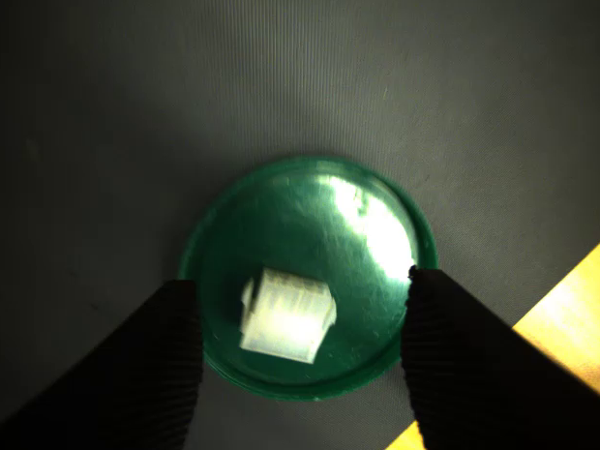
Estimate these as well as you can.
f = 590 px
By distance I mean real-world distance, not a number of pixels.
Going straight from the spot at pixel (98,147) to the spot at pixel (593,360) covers 5.9 inches.
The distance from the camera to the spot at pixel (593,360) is 6.9 inches.
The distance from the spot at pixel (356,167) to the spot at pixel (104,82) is 2.3 inches.
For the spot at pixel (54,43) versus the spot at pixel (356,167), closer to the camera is the spot at pixel (54,43).
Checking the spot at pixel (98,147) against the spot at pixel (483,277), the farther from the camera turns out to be the spot at pixel (483,277).
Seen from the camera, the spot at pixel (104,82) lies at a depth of 4.8 inches.
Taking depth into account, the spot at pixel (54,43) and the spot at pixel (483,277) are 4.6 inches apart.
